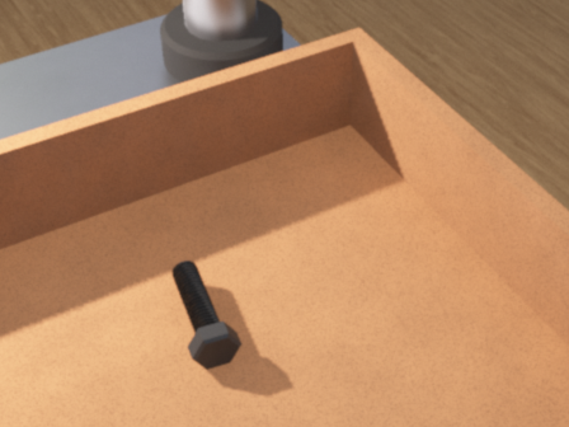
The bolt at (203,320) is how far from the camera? 21.6 inches
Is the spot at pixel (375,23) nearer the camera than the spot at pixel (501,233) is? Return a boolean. False
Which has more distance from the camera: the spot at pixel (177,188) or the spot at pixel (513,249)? The spot at pixel (177,188)
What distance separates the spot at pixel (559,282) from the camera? 21.3 inches
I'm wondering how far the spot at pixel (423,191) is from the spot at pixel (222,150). 5.4 inches
